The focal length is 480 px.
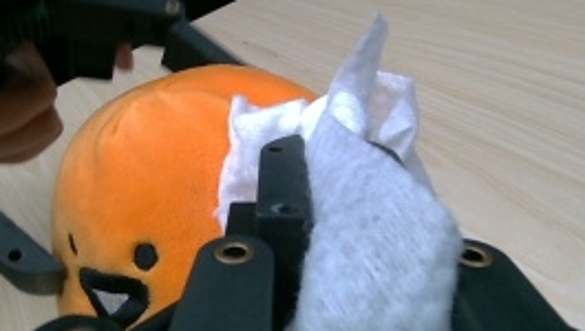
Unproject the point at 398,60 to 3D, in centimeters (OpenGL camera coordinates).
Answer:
(8.2, 8.1, -37.1)

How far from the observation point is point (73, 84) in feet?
1.580

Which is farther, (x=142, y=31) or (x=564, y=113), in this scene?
(x=564, y=113)

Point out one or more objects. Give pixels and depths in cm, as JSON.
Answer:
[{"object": "white wipe", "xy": [367, 250], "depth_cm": 6.8}]

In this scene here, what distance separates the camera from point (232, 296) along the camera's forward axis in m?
0.061

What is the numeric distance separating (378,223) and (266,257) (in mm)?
17

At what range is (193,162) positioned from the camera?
10.3cm

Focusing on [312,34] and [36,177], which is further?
[312,34]

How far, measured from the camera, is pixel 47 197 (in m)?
0.334

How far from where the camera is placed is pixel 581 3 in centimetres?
37.7

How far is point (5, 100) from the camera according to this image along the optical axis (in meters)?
0.185

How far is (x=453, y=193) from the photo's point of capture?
252 mm

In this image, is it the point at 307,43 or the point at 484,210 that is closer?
the point at 484,210

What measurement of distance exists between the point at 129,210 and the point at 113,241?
10 mm

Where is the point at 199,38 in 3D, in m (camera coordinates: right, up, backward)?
(-0.036, 0.049, -0.182)

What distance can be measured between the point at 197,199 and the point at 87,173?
0.034 meters

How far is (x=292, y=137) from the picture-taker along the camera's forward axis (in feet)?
0.309

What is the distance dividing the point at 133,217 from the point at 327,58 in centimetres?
32.0
